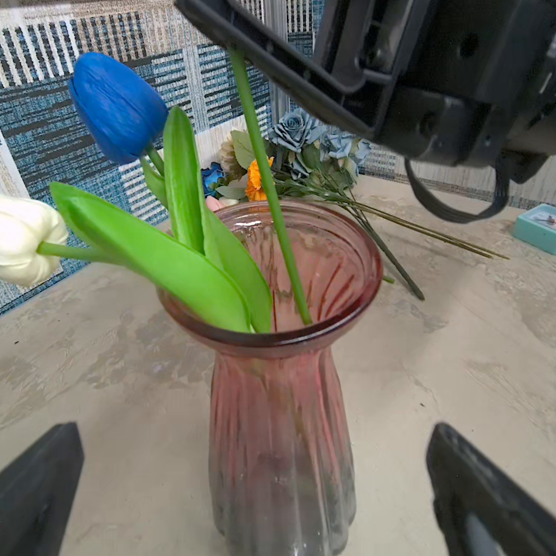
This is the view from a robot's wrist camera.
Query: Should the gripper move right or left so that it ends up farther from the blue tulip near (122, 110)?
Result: Right.
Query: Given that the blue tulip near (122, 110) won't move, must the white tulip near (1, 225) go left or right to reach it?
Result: Right.
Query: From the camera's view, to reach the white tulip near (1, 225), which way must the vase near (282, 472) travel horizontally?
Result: Left.
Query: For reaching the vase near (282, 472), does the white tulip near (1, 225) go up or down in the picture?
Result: Down.
